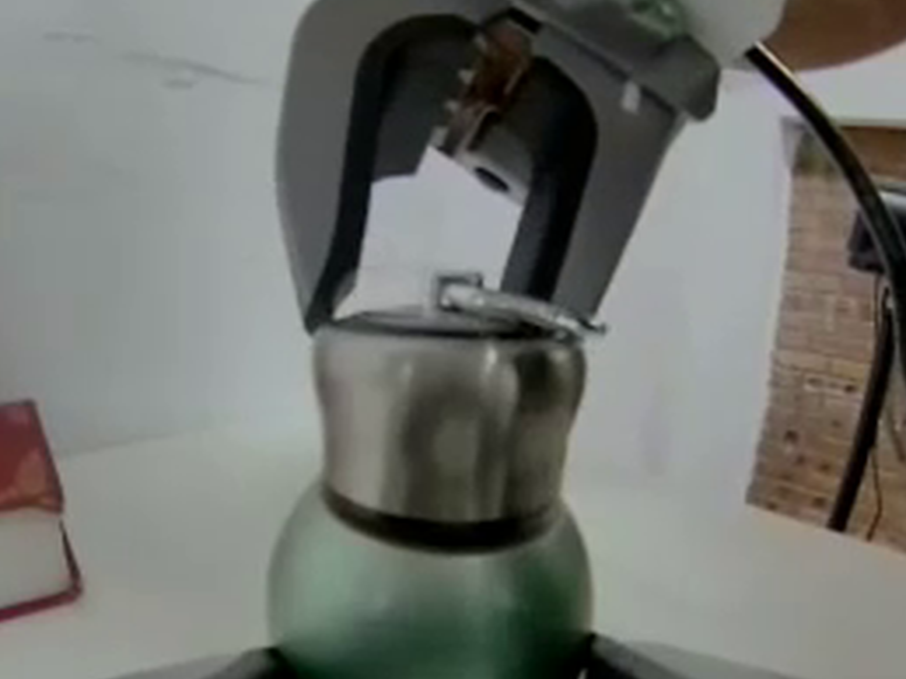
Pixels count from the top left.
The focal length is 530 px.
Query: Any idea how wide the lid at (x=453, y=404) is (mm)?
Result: 42 millimetres
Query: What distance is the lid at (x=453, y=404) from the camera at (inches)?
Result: 2.9 inches
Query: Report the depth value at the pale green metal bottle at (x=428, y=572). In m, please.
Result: 0.077 metres
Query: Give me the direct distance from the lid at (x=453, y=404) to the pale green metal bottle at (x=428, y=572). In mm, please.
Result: 26 millimetres
